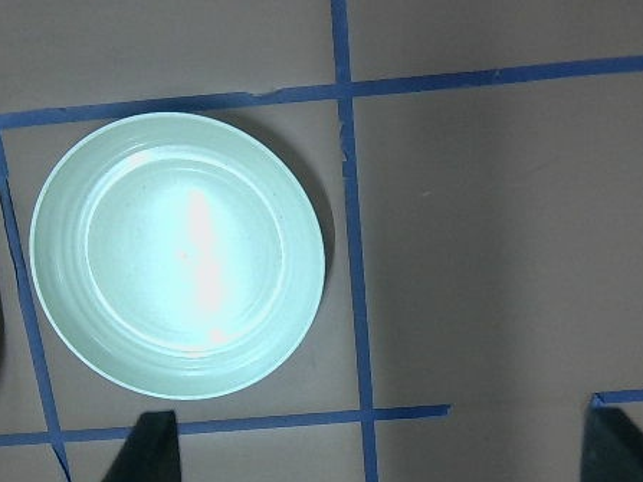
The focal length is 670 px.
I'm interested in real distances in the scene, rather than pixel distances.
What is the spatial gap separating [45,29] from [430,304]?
0.316m

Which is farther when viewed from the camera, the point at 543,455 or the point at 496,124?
the point at 543,455

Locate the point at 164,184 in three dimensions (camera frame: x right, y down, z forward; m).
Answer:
(-0.106, -0.038, 0.457)

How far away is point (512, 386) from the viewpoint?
49.3cm

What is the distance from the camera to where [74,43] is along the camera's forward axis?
0.441 metres

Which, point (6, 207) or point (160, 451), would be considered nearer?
point (160, 451)

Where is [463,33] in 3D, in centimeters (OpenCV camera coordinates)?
(9.1, -13.2, 43.3)

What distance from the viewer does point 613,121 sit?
444 millimetres

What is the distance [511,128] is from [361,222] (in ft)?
0.384

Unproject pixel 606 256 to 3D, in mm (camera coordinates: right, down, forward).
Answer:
(199, 11, 467)

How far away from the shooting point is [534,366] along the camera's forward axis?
0.489 meters

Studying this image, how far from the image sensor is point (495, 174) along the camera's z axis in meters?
0.454

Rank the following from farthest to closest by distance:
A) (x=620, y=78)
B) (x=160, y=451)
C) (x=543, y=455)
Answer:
(x=543, y=455)
(x=620, y=78)
(x=160, y=451)

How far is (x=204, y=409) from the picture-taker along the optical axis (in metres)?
0.503

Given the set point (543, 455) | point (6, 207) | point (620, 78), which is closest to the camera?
point (620, 78)

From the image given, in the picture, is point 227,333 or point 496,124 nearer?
point 496,124

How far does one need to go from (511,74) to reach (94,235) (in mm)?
299

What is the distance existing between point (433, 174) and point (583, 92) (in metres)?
0.109

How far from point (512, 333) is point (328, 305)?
0.134 m

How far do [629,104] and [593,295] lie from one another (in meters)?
0.133

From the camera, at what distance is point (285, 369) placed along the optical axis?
0.494m

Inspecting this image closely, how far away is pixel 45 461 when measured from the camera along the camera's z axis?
51.8 cm

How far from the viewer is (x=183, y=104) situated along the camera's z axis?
0.448 metres
